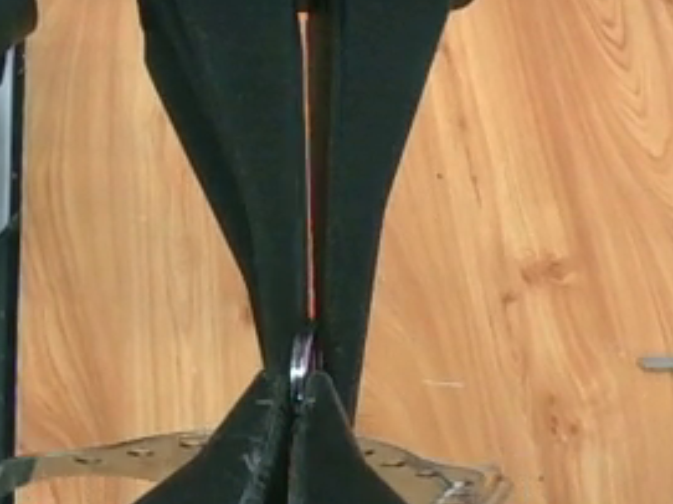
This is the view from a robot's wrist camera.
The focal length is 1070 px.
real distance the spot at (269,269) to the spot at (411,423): 397 mm
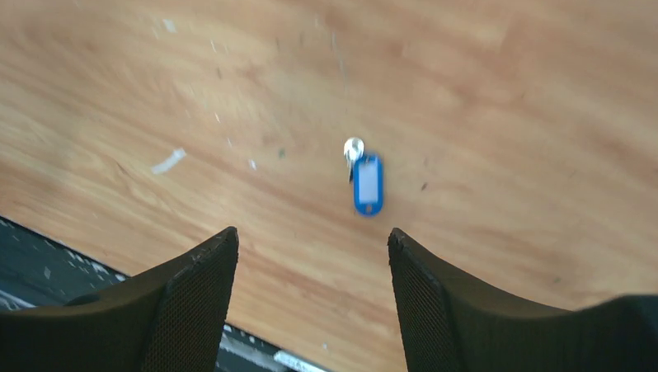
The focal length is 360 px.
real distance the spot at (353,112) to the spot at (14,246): 328 mm
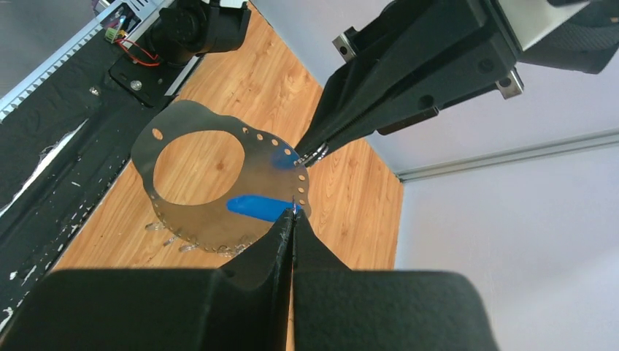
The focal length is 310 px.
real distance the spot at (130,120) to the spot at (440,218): 811 mm
